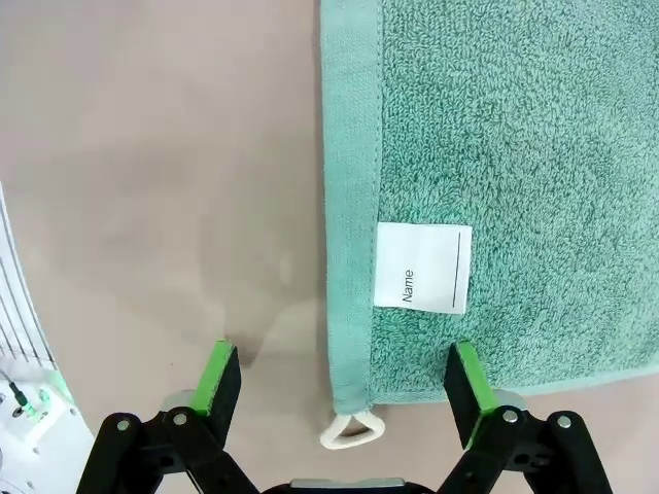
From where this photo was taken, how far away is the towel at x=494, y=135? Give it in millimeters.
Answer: 108 mm.
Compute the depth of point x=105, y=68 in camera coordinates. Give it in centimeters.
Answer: 10.4 cm.
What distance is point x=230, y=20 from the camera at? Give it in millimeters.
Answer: 99 mm.
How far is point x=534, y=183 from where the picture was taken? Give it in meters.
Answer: 0.114 m.
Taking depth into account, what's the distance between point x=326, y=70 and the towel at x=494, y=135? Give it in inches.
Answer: 2.2 in.
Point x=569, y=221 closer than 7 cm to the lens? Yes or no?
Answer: No.
